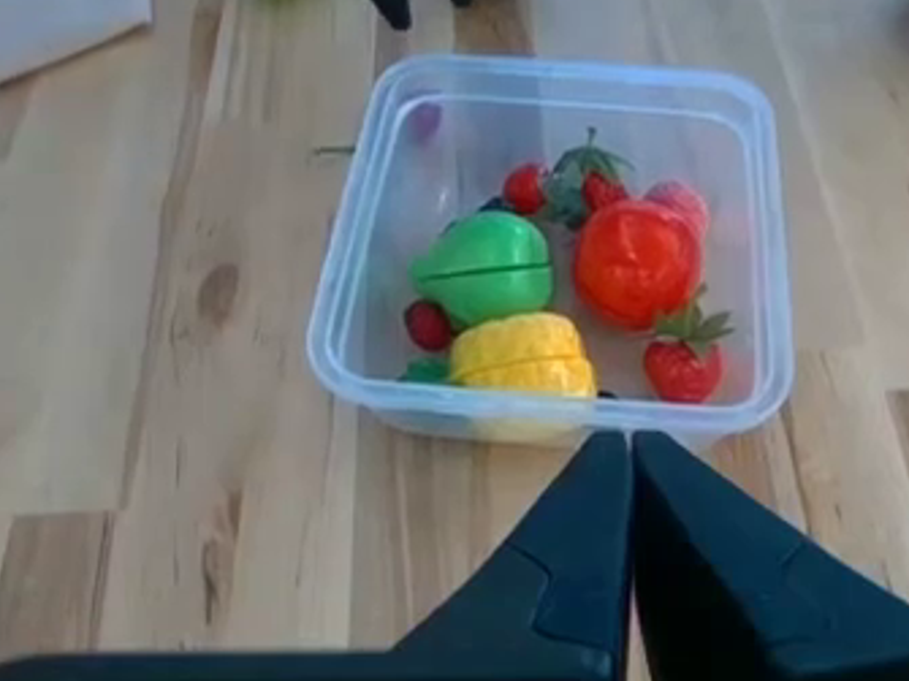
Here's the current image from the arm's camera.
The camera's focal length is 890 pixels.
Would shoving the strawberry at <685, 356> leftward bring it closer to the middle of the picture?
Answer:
yes
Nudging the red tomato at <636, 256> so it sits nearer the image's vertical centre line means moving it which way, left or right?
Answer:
left
